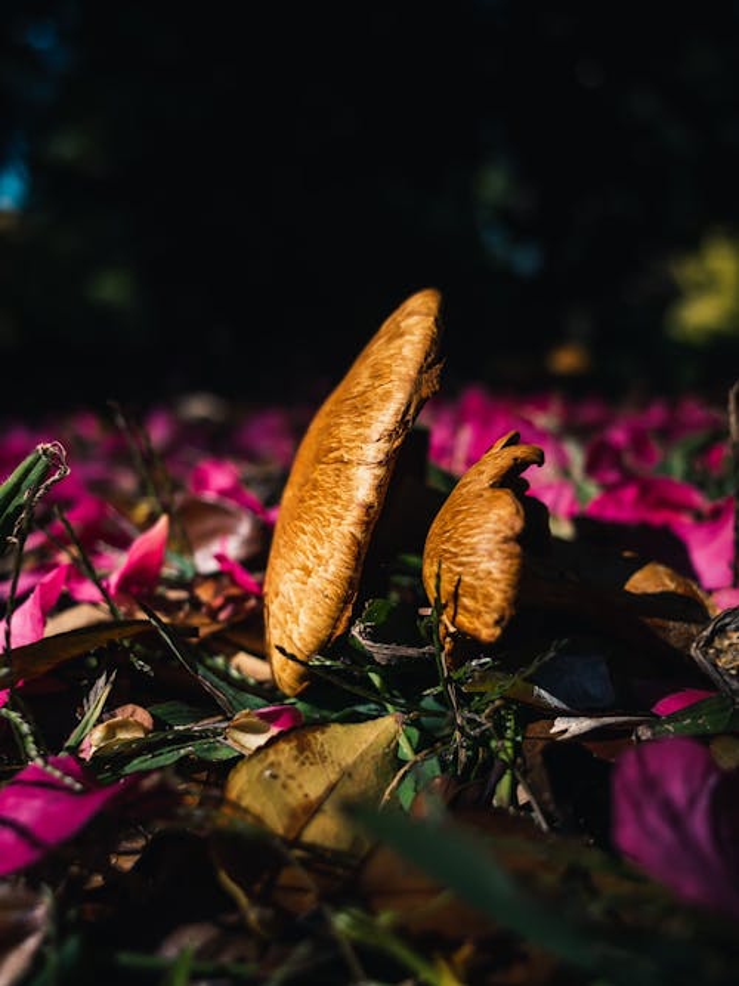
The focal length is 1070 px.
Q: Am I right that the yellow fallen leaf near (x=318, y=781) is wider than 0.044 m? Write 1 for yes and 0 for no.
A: 0
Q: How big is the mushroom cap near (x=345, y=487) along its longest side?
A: Approximately 0.080 m.
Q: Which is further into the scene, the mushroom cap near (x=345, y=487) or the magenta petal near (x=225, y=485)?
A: The magenta petal.
